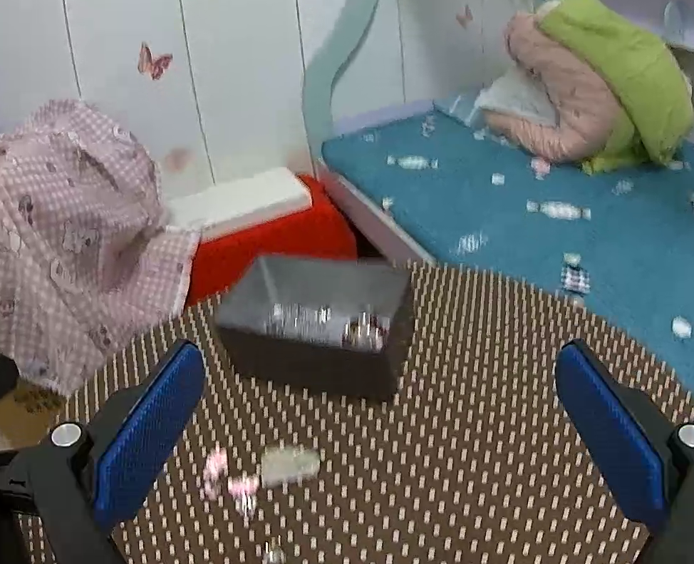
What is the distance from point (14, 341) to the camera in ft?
2.434

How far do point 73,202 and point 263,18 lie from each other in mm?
907

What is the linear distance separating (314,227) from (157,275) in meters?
0.515

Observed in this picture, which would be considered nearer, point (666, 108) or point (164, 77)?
point (666, 108)

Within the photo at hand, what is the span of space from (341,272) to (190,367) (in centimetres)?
27.6

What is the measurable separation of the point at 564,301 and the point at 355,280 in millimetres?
201

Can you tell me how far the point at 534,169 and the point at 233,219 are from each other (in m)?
0.935

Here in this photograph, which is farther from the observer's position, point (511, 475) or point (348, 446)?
point (348, 446)

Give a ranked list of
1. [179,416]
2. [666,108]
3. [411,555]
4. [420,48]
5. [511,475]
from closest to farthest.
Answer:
1. [179,416]
2. [411,555]
3. [511,475]
4. [666,108]
5. [420,48]

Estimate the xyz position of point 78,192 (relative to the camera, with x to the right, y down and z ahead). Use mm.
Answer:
(-629, -184, 869)

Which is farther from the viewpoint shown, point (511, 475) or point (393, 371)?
point (393, 371)

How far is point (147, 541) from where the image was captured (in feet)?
0.830

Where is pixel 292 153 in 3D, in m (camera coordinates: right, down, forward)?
(-0.209, -0.477, 1.597)

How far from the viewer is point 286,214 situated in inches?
53.88

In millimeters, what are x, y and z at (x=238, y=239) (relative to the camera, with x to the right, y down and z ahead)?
(-330, -124, 1305)

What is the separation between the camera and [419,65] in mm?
1575

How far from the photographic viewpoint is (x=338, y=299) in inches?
15.95

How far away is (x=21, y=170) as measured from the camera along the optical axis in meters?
0.685

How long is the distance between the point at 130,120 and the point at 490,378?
142.1 centimetres

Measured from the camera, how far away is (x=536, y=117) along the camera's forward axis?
1248mm

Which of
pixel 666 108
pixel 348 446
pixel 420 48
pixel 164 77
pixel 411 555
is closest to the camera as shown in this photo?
pixel 411 555

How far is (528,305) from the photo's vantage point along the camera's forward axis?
1.288ft

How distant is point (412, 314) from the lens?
14.82 inches
